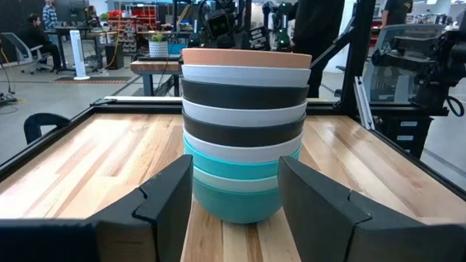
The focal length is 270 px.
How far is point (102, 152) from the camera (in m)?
0.538
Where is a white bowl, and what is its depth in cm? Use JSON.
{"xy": [235, 75], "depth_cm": 23.9}
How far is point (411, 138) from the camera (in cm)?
77.6
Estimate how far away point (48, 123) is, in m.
0.614
